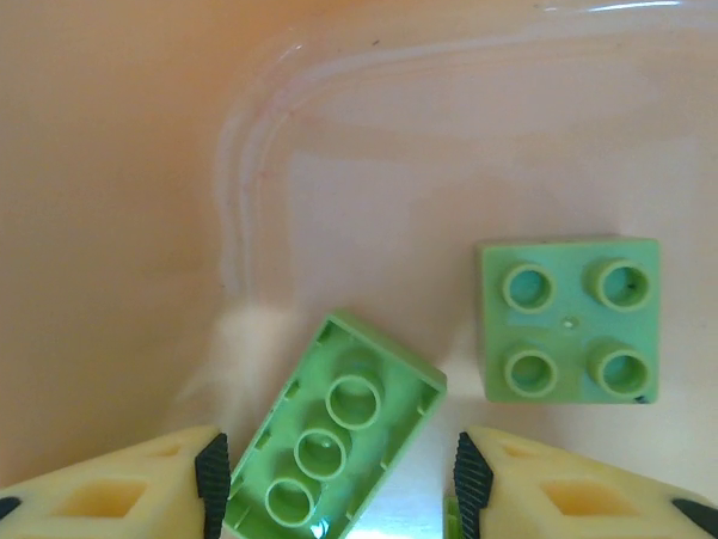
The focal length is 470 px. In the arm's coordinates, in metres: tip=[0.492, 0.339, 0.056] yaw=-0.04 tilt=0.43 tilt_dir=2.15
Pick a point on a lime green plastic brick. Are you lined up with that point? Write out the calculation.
Lime green plastic brick: at (342, 422)
Going straight down, the gripper lands at: (357, 420)
Error right in the image ≈ -0.003 m
Error up in the image ≈ 0.000 m
Image right, in the arm's axes = (cos(yaw), sin(yaw)) = (cos(-0.04), sin(-0.04)) = (0.999, -0.040)
Image up, in the arm's axes = (-sin(yaw), cos(yaw)) = (0.040, 0.999)
Move = error right * image right + error up * image up = -0.003 * (0.999, -0.040) + 0.000 * (0.040, 0.999) = (-0.003, 0.000) m
Goal = tip + move = (0.492, 0.339) + (-0.003, 0.000) = (0.489, 0.339) m
Distance to move = sqrt((-0.003)^2 + 0.000^2) = 0.003 m
Lined up (within 0.02 m)? 0.003 < 0.02, so yes
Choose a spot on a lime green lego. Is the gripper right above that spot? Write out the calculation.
Lime green lego: at (450, 526)
Going straight down, the gripper lands at: (357, 420)
Error right in the image ≈ 0.021 m
Error up in the image ≈ -0.028 m
Image right, in the arm's axes = (cos(yaw), sin(yaw)) = (cos(-0.04), sin(-0.04)) = (0.999, -0.040)
Image up, in the arm's axes = (-sin(yaw), cos(yaw)) = (0.040, 0.999)
Move = error right * image right + error up * image up = 0.021 * (0.999, -0.040) + (-0.028) * (0.040, 0.999) = (0.020, -0.029) m
Goal = tip + move = (0.492, 0.339) + (0.020, -0.029) = (0.512, 0.310) m
Distance to move = sqrt(0.020^2 + (-0.029)^2) = 0.035 m
Lined up (within 0.02 m)? 0.035 >= 0.02, so no
